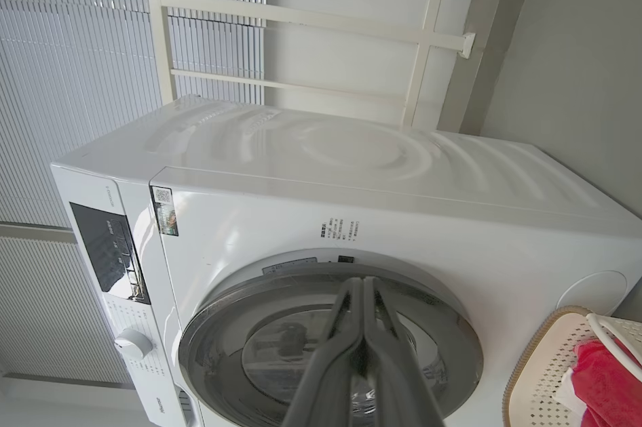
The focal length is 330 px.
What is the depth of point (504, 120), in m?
0.95
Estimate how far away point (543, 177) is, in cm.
56.9
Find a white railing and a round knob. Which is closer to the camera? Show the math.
White railing: pixel (421, 42), depth ≈ 105.4 cm
Round knob: pixel (133, 343), depth ≈ 54.7 cm
Depths: 54.7 < 105.4
Closer: round knob
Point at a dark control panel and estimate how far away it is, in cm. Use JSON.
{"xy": [112, 251], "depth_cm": 46.2}
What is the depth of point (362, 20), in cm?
101.6
